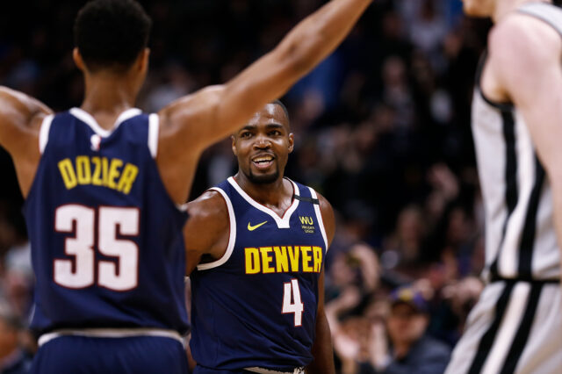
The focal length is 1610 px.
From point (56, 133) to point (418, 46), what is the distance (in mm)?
20286

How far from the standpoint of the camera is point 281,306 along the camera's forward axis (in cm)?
969

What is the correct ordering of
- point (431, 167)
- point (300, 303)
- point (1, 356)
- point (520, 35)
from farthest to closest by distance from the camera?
point (431, 167) > point (1, 356) > point (300, 303) > point (520, 35)

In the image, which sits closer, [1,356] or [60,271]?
[60,271]

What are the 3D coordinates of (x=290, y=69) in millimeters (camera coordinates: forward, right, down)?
(6289, 36, -459)

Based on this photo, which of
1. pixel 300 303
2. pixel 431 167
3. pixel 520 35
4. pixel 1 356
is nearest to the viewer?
pixel 520 35

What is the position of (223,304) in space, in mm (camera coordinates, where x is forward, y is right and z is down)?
(9680, -347, 706)

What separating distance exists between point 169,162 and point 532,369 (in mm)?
1634

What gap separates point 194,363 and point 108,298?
5794 mm

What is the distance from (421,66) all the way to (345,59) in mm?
2629

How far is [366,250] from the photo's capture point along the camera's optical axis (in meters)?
16.5

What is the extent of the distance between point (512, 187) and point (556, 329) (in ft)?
1.89

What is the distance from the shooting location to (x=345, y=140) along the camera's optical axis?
24.2 m

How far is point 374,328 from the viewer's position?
15.3 metres

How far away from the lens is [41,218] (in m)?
6.25

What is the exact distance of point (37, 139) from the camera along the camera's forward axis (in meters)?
6.34

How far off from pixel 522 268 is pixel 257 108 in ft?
4.16

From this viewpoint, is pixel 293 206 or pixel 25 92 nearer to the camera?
pixel 293 206

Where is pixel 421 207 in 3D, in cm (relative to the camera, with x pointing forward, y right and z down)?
(2206, 192, 28)

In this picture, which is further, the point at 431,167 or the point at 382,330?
the point at 431,167

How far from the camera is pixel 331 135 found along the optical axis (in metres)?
25.2

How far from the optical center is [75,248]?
20.3 ft

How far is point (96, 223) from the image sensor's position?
6176 mm
